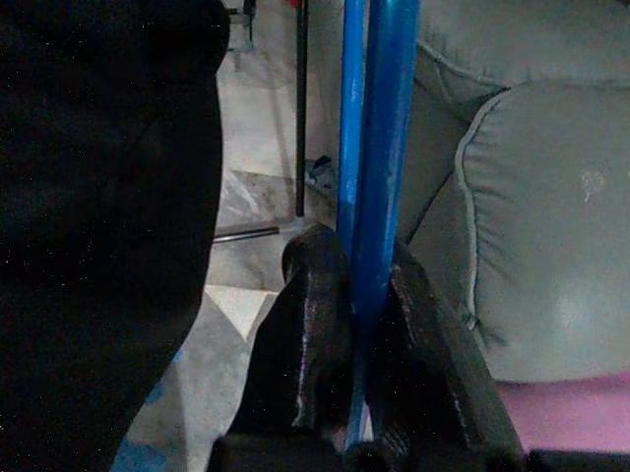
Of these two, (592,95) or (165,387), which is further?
(165,387)

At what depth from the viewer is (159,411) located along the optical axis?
680 millimetres

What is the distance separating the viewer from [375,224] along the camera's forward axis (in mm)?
64

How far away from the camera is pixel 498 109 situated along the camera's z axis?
12.86 inches

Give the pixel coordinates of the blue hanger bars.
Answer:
(379,147)

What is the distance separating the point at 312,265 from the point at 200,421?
70.3cm

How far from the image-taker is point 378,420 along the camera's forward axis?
0.071 metres

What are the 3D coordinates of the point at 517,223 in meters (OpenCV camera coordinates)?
(0.149, -0.006, 0.295)

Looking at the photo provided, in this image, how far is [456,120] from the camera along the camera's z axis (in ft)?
1.268

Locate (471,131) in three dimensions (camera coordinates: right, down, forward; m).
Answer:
(0.133, -0.086, 0.342)

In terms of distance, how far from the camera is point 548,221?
28.1cm

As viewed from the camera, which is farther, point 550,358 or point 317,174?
point 317,174

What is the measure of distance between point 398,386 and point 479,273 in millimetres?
283

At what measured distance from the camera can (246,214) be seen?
86.9cm

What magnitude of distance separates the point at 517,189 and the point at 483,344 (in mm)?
127

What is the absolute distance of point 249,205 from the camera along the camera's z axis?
0.881m

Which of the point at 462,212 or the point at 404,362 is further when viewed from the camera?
the point at 462,212

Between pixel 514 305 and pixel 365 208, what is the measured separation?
281mm
